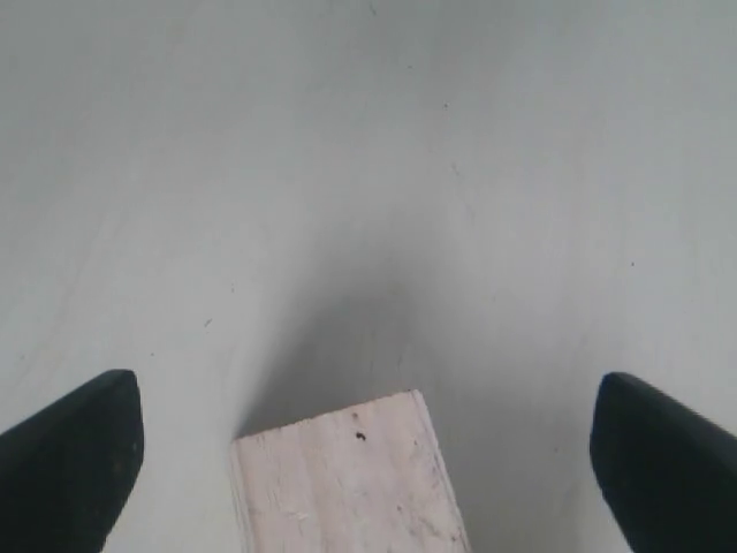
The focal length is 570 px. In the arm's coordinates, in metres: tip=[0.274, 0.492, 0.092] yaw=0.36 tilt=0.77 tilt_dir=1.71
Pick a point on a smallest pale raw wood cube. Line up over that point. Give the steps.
Smallest pale raw wood cube: at (349, 480)
Going straight down, the gripper lands at: (321, 430)
Offset right in the image ≈ 0.010 m
Offset up in the image ≈ -0.014 m
Image right, in the arm's axes = (cos(yaw), sin(yaw)) = (cos(0.36), sin(0.36)) = (0.936, 0.352)
Image up, in the arm's axes = (-sin(yaw), cos(yaw)) = (-0.352, 0.936)
Move = offset right × image right + offset up × image up = 0.010 × (0.936, 0.352) + (-0.014) × (-0.352, 0.936) = (0.014, -0.010) m
Target = tip + move = (0.274, 0.492) + (0.014, -0.010) = (0.288, 0.482) m
Distance to move = √(0.014² + (-0.010)²) = 0.017 m
Lined up already (within 0.02 m)? 0.017 < 0.02, so yes
